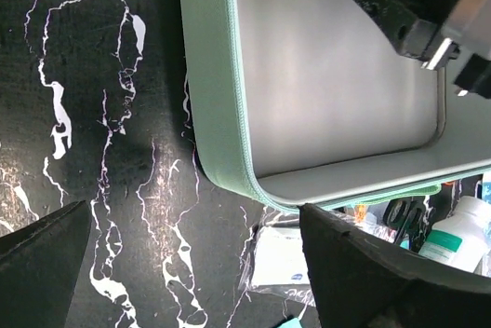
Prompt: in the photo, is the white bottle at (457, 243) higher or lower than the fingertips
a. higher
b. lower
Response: b.

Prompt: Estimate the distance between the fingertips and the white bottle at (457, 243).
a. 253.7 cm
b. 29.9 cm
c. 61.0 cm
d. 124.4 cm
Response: b.

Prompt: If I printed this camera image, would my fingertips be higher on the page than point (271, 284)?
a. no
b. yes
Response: b.

